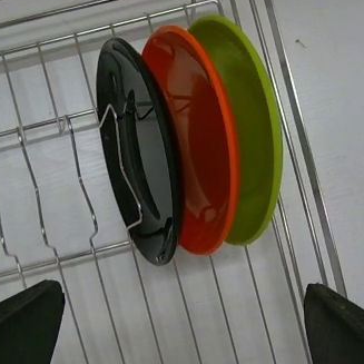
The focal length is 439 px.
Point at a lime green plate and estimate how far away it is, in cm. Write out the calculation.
Pixel: (254, 128)
Endpoints: (224, 17), (262, 234)
Apparent size = √((262 - 224)² + (234 - 17)²) = 220 px
Physical size ≈ 12.9 cm
Distance from the camera = focal length · physical size / apparent size = 439 · 12.9 / 220 = 25.7 cm
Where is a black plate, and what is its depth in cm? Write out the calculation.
Pixel: (141, 149)
Endpoints: (118, 38), (163, 264)
Apparent size = √((163 - 118)² + (264 - 38)²) = 230 px
Physical size ≈ 13.9 cm
Distance from the camera = focal length · physical size / apparent size = 439 · 13.9 / 230 = 26.5 cm
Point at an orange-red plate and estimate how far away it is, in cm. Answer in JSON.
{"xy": [197, 141], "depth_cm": 26.7}
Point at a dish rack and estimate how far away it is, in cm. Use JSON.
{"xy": [301, 184], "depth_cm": 38.0}
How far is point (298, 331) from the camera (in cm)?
38.6
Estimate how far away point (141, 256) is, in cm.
37.6
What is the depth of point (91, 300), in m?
0.38
